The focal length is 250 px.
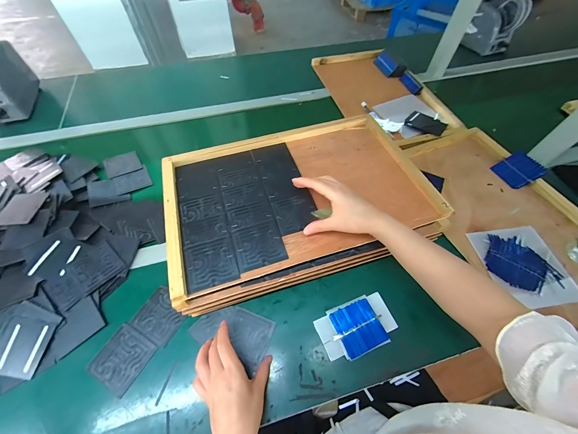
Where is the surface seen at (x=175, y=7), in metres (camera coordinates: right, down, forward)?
(-0.822, -1.507, 1.772)

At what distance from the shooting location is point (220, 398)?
324 millimetres

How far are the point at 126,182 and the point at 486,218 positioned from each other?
830 mm

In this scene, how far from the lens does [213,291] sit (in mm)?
373

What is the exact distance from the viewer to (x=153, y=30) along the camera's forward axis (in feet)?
6.021

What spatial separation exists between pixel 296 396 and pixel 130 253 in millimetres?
401

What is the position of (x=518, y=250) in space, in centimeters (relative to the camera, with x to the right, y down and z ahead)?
(45.1, 6.7, 48.3)

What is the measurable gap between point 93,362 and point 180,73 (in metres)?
2.097

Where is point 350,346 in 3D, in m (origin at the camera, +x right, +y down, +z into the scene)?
(0.099, 0.207, 0.394)

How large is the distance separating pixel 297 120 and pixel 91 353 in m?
1.784

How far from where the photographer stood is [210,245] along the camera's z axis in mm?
408

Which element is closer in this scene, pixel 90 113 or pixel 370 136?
pixel 370 136

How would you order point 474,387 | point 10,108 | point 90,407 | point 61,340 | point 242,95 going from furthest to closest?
point 242,95
point 474,387
point 10,108
point 61,340
point 90,407

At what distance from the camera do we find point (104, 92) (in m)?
1.926

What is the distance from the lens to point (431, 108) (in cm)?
74.6

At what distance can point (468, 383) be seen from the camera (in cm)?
79.1

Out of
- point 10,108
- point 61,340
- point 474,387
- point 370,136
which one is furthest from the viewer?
point 474,387

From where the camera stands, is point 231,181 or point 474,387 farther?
point 474,387

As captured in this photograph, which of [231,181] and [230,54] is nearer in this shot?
[231,181]

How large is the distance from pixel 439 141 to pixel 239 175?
54.7 cm

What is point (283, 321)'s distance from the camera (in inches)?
16.99

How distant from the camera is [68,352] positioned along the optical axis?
40.3cm

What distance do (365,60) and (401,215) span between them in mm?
689
